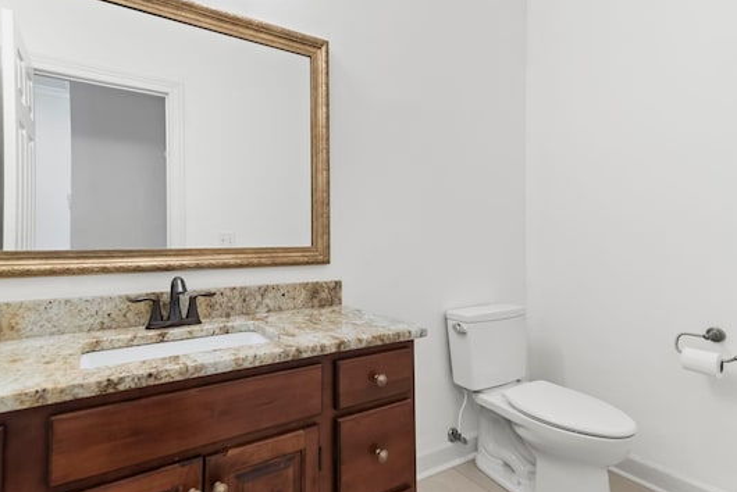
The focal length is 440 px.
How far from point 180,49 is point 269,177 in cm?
50

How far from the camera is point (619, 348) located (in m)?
2.07

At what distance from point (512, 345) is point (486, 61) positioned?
143 centimetres

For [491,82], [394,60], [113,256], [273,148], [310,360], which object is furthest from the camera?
[491,82]

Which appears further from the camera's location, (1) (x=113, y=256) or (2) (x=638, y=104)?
(2) (x=638, y=104)

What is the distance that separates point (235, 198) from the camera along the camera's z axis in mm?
1528

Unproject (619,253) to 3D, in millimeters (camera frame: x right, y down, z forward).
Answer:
(1176, 35, 2050)

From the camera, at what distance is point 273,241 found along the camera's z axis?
1593 millimetres

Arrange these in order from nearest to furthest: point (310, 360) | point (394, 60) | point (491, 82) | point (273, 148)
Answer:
1. point (310, 360)
2. point (273, 148)
3. point (394, 60)
4. point (491, 82)

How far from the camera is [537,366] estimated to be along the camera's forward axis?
244 centimetres

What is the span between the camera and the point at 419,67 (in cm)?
197

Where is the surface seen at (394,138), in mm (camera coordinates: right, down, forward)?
(112, -470, 1892)

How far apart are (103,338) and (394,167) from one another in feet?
4.09

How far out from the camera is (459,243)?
7.00 feet

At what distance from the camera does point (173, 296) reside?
1321mm

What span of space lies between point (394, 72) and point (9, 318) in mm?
1607

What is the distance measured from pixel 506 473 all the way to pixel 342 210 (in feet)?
4.57

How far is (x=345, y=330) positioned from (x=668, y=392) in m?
1.55

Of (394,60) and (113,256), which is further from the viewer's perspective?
(394,60)

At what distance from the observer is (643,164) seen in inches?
77.1

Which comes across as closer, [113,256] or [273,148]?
[113,256]

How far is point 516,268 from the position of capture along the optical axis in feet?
7.91

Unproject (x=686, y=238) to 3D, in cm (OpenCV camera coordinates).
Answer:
(132, -3, 182)
